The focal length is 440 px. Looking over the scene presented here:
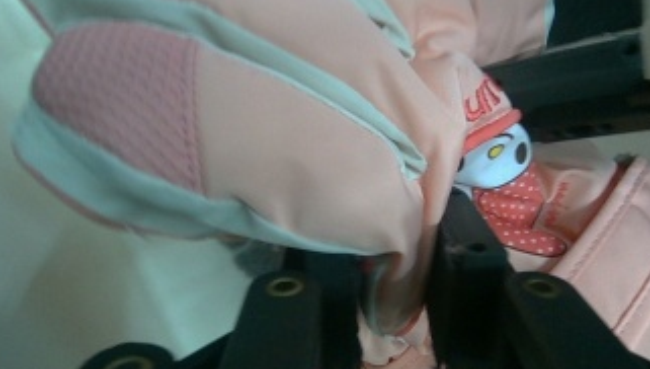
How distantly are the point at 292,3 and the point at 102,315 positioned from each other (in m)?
0.172

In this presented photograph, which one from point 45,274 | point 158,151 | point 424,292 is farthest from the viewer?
point 45,274

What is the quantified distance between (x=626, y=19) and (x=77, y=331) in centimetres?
22.3

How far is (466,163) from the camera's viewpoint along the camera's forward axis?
3.57 inches

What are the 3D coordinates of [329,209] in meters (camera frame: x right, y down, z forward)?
(0.001, 0.004, 0.068)

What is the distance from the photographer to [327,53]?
67 mm

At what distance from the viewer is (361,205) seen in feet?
0.227

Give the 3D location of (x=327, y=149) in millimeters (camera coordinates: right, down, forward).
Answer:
(0, -5, 66)

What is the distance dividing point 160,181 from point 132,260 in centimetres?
14.8

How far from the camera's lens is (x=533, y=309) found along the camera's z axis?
0.059 m

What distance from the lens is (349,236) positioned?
0.072 meters

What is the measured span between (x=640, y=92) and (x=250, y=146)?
0.271ft

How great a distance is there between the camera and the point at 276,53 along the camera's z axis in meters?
0.065

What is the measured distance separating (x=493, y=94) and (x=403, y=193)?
3.3 centimetres

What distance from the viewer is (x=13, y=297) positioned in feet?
0.596

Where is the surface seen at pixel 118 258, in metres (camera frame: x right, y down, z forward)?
(-0.089, 0.032, 0.193)

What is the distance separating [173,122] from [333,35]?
2.7 centimetres

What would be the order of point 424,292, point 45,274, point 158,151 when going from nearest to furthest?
point 158,151 < point 424,292 < point 45,274

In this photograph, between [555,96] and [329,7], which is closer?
[329,7]

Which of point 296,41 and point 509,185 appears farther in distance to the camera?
point 509,185

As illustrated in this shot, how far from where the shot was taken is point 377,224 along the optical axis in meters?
0.072

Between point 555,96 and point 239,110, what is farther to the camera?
point 555,96

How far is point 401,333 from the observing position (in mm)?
91
